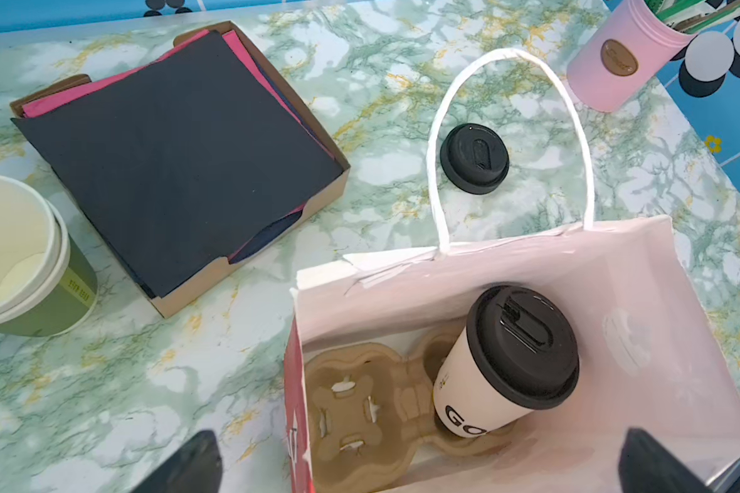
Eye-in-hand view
Is it false that the black lid sits left of the photo's centre?

yes

Turning the image 90 degrees clockwise, in which half would the black lid land, bottom or top?

bottom

Which side of the white paper cup would you tap to send it toward the middle of the picture, right or left?

right

Put a dot at the midpoint of the white paper cup and the brown carrier: is the brown carrier to the dot's right or left?

left

